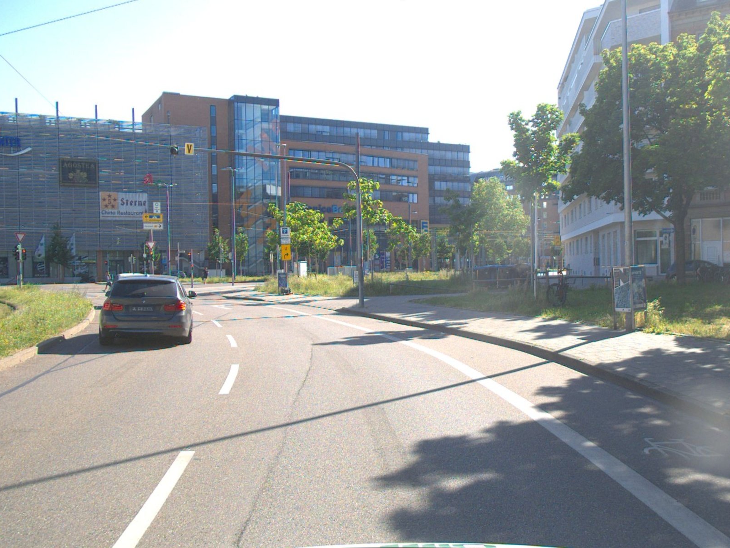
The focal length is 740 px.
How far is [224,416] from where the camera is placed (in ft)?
25.5

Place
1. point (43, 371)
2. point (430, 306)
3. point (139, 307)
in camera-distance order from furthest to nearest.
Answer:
point (430, 306) > point (139, 307) > point (43, 371)

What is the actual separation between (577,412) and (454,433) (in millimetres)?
1668

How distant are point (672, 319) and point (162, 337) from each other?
10.7 m

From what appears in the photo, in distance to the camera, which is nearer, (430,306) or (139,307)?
(139,307)

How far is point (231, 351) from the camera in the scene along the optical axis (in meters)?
14.2

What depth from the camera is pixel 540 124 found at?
22995mm

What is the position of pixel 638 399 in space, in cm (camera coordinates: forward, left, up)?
(852, -321, -141)

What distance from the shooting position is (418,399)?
8716mm

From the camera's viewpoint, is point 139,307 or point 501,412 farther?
point 139,307

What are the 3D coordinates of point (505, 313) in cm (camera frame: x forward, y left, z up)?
(2129, -410, -108)

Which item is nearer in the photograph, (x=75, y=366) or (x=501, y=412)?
(x=501, y=412)

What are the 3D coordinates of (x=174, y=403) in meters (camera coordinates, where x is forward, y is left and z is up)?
(8.61, 2.19, -1.42)

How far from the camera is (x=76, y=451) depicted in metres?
6.47

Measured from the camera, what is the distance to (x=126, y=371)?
11484 mm

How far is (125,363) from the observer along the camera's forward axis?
12.4 metres

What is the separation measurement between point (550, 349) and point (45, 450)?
336 inches

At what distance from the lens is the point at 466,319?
1993cm

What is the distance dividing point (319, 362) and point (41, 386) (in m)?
4.18

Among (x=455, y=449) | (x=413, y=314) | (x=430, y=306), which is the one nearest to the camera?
(x=455, y=449)

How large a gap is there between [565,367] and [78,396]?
6.84 m

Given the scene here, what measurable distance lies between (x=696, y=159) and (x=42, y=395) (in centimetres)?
2160

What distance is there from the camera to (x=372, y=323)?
70.7 ft
